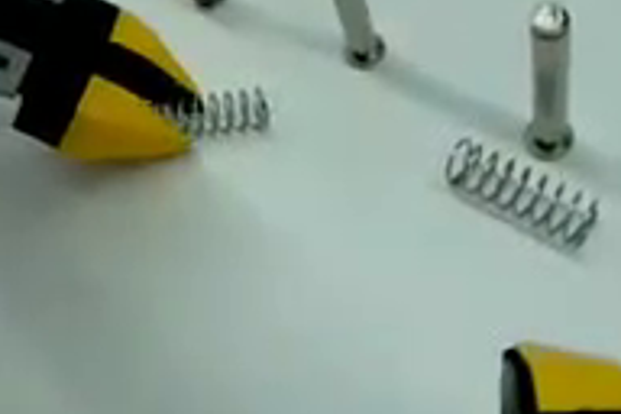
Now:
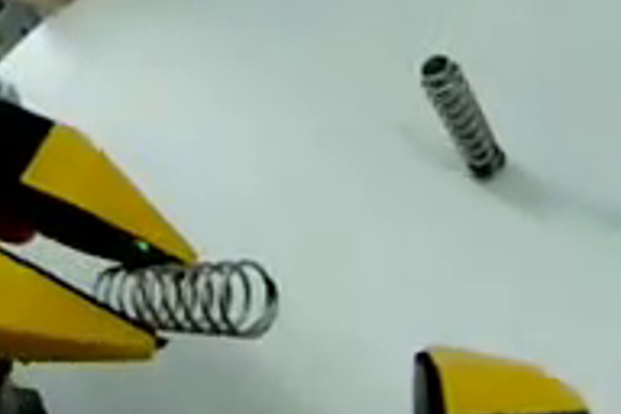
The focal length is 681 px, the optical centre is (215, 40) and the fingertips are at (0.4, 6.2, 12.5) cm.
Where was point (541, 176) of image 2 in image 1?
[252, 4]
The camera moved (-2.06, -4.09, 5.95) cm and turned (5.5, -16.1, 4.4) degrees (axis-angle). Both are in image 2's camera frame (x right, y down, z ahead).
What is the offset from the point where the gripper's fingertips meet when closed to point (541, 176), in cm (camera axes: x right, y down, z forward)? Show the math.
Same point in image 1: (252, 4)
Lens distortion: too large to triangulate
Estimated depth ≈ 23.1 cm
Right of the camera ≈ 12.2 cm
Down from the camera ≈ 5.1 cm
Offset = (right, down, depth) - fingertips = (12.2, 5.1, 23.1) - (0.4, 6.2, 12.5) = (11.8, -1.1, 10.6) cm
Between the fingers? no
